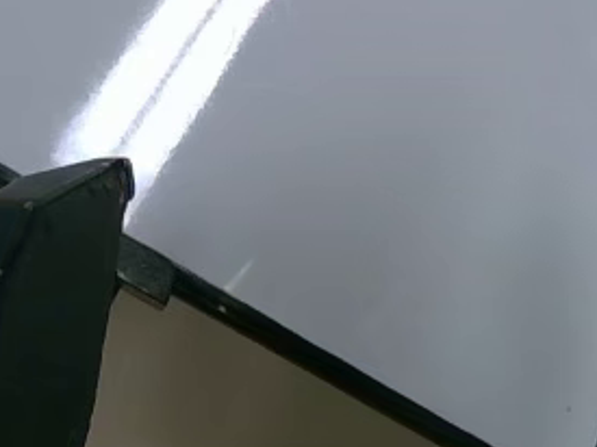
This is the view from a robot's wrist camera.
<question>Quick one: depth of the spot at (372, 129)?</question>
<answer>17.7 cm.</answer>
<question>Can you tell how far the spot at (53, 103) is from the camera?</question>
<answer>15.4 cm.</answer>
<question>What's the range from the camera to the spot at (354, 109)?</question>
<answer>17.7 cm.</answer>
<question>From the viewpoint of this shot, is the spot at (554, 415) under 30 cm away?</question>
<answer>Yes.</answer>
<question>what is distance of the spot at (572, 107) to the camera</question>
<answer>19.3 cm.</answer>
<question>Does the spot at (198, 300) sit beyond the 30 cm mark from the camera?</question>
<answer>No.</answer>
